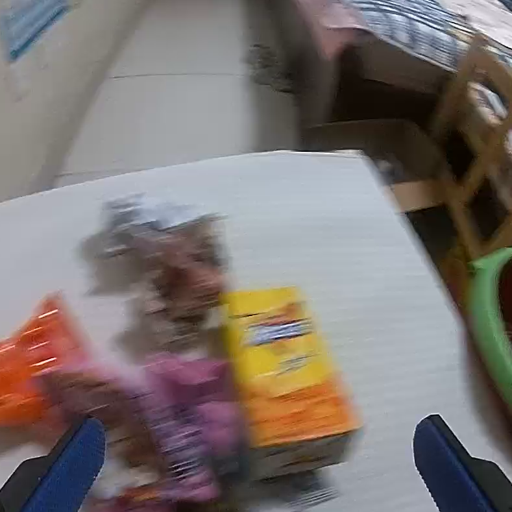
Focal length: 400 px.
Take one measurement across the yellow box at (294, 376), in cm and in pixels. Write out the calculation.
True size: about 6.0 cm
Edges: (238, 386), (335, 370)
Apparent size = sqrt((335 - 238)^2 + (386 - 370)^2) = 98 px
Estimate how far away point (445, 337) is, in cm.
33.5
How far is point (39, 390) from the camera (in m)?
0.231
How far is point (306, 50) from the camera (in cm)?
101.7
